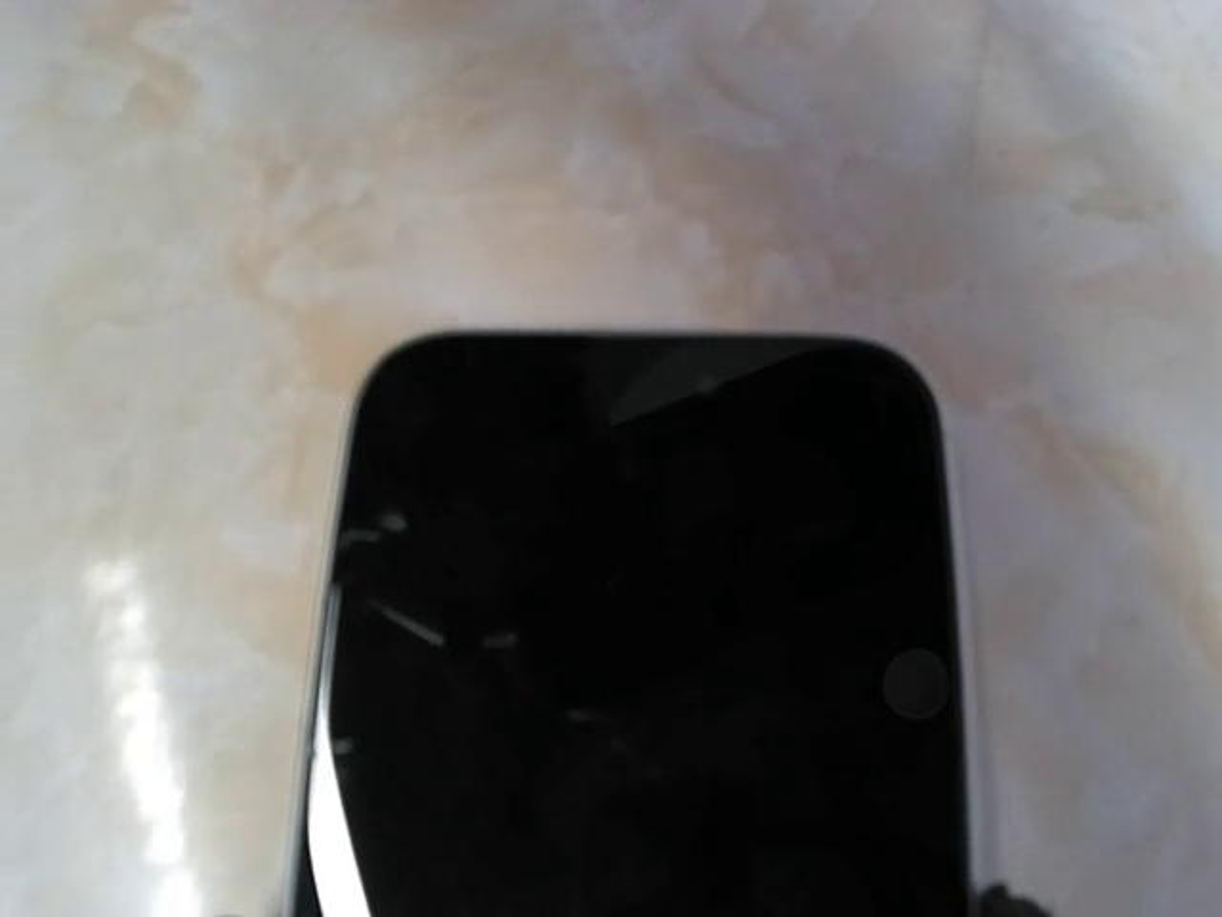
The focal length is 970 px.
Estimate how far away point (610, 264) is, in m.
0.132
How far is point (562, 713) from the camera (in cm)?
10.3
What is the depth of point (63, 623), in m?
0.110
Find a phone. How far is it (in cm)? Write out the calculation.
Pixel: (642, 667)
Endpoints: (321, 625), (963, 625)
Apparent size = 963 − 321 = 642 px
Real size ≈ 7.4 cm
Depth = focal length × real size / apparent size = 970 × 7.4 / 642 = 11.2 cm
